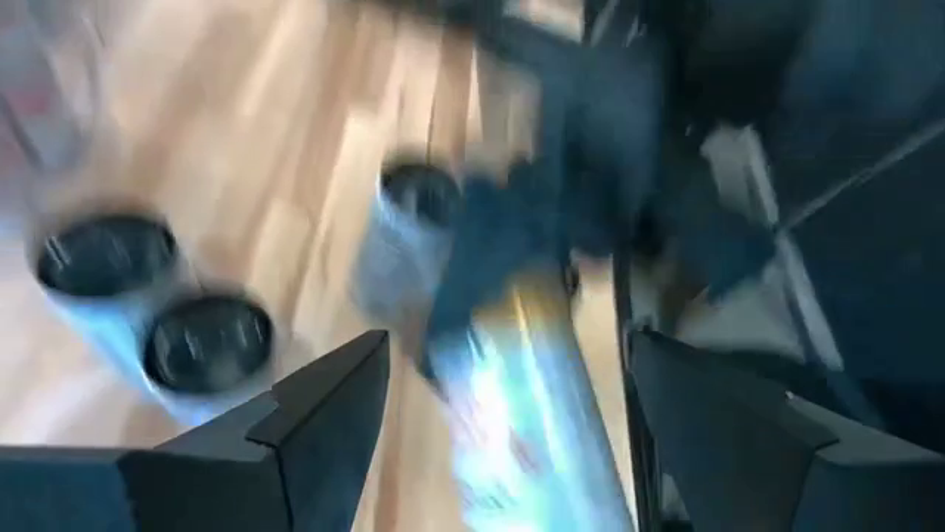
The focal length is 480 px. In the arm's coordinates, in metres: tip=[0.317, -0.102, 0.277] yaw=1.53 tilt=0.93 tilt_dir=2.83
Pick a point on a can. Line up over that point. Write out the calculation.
Can: at (517, 399)
Going straight down, the gripper lands at: (356, 491)
Error right in the picture ~ 0.020 m
Error up in the picture ~ 0.004 m
Picture right, in the arm's axes = (cos(yaw), sin(yaw)) = (cos(1.53), sin(1.53)) = (0.041, 0.999)
Picture up, in the arm's axes = (-sin(yaw), cos(yaw)) = (-0.999, 0.041)
Move = error right * picture right + error up * picture up = 0.020 * (0.041, 0.999) + 0.004 * (-0.999, 0.041) = (-0.003, 0.020) m
Target = tip + move = (0.317, -0.102) + (-0.003, 0.020) = (0.314, -0.082) m
Distance to move = sqrt((-0.003)**2 + 0.020**2) = 0.02022 m
Already lined up (within 0.02 m)? 0.02022 >= 0.02, so no
